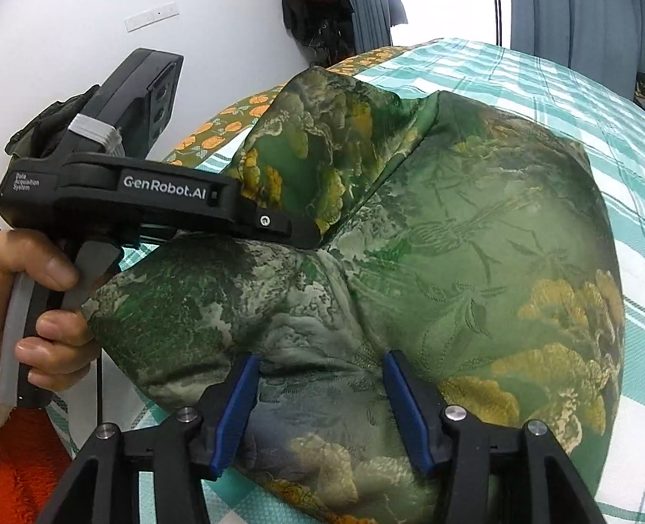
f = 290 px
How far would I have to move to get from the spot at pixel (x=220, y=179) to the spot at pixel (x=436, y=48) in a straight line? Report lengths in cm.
116.0
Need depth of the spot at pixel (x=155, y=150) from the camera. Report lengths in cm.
140.1
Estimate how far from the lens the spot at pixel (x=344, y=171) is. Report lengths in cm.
17.3
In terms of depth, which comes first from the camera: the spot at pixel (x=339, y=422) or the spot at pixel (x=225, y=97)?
spot at pixel (x=339, y=422)
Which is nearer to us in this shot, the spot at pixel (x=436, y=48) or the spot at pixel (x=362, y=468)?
spot at pixel (x=362, y=468)
